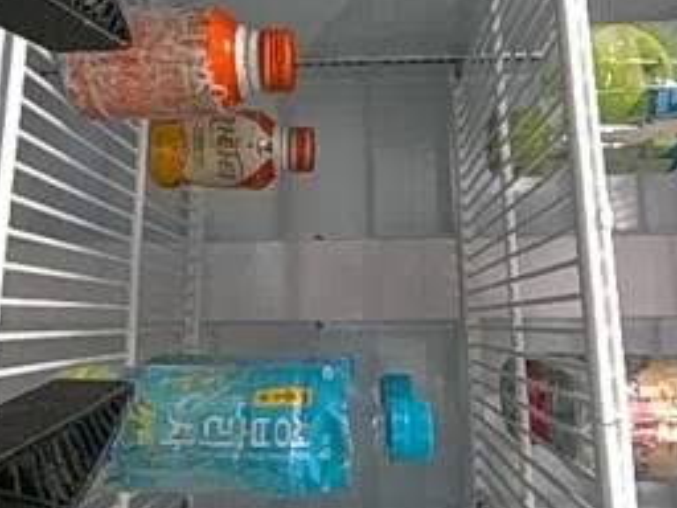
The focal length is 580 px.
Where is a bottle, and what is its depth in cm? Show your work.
Position in the image: (199, 59)
Edge pixels: (64, 63), (294, 63)
Span in pixels = 294 - 64 = 230 px
True span ≈ 12.9 cm
Distance from the camera = focal length * true span / span in pixels = 580 * 12.9 / 230 = 32.5 cm
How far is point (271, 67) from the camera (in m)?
0.33
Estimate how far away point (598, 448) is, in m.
0.25
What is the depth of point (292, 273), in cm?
59.7
